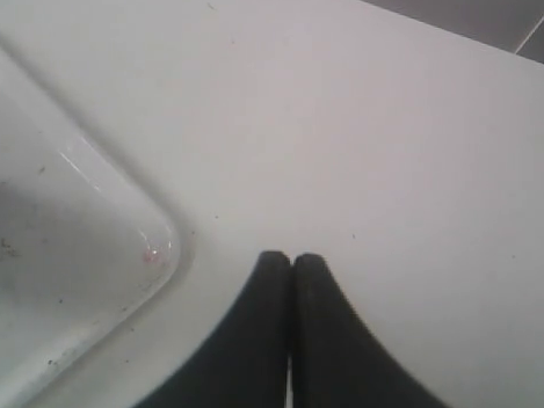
<question>In the direction the fingers point, how far is the tray located at 55,246 ahead of the jaws? Give it in inches. Roughly is fine.</question>
<answer>7 inches</answer>
<question>distance left right from fingers to the tray located at 55,246? Give it in inches. Roughly is fine.</question>
<answer>left by 5 inches</answer>
